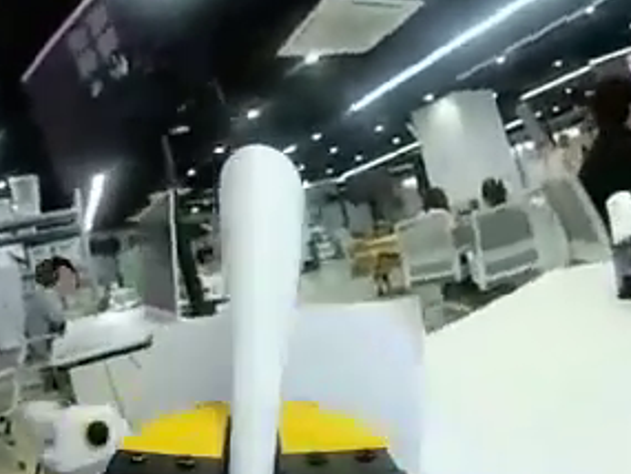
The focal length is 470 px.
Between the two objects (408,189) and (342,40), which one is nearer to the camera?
(342,40)

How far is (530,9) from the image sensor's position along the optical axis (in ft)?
13.473

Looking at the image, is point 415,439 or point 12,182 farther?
point 12,182

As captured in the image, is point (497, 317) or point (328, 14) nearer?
point (497, 317)

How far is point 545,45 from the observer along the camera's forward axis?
4972mm

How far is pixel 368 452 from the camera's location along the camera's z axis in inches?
3.66

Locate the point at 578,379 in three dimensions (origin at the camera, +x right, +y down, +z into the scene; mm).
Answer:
(320, 175, 478)

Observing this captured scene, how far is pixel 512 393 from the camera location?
1.693 ft

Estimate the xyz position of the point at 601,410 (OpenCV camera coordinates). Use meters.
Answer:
(0.297, 0.181, 0.390)

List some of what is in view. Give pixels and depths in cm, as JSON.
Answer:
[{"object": "papers", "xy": [364, 366], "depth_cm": 24.9}]

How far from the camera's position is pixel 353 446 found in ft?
0.314

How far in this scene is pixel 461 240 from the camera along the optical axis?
3570 mm

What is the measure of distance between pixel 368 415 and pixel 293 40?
3488 mm

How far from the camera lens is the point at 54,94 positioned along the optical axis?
0.947 metres

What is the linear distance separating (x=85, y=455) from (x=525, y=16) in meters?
5.286

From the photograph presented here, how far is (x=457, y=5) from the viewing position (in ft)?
12.170

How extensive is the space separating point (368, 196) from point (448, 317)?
1.886m

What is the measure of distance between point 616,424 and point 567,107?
5.973m
